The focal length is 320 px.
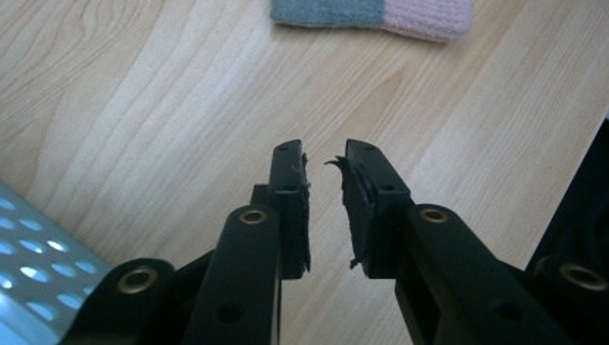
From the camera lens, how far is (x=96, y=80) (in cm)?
17.1

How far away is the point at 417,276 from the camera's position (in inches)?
2.90

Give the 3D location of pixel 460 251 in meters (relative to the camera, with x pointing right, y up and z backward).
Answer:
(0.031, -0.016, -0.064)

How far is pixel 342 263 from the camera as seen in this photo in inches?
6.58

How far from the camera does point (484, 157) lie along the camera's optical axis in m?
0.188

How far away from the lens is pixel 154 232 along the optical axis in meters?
0.160

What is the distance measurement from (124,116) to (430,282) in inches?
6.66

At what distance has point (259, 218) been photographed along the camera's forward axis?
78 mm

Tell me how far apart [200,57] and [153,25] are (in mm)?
33

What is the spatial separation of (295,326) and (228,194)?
0.075 m

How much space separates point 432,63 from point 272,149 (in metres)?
0.112

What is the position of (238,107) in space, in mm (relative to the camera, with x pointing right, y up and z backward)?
(-37, 36, -177)

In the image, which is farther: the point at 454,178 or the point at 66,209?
the point at 454,178

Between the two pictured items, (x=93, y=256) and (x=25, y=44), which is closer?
(x=93, y=256)

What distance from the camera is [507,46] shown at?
204mm

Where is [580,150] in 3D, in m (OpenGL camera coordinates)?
(0.170, 0.014, -0.196)

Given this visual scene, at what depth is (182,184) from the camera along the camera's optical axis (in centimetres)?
16.6

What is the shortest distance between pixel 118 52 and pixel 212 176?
8.8 centimetres

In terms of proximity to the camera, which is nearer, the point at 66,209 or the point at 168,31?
the point at 66,209

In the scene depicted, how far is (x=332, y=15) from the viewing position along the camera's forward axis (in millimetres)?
183

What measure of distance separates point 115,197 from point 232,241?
0.401ft
